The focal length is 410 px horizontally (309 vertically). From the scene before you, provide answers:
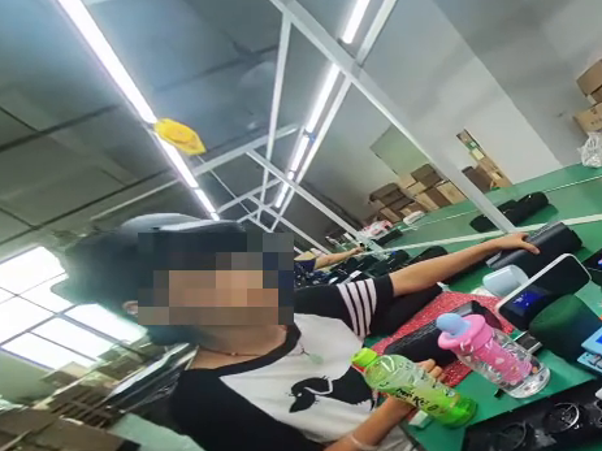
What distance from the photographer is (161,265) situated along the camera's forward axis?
79.6 centimetres

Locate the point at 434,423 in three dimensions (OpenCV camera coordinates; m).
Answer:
(0.159, 0.408, 0.607)

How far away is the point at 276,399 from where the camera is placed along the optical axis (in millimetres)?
776

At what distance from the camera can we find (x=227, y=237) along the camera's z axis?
33.76 inches

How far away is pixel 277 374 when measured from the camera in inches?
31.66

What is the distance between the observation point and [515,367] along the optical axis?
0.472 m

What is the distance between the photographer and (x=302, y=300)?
110.1 cm

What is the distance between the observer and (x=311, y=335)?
91.4cm

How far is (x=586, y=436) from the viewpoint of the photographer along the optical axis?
1.083 feet

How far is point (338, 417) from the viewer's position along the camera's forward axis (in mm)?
776
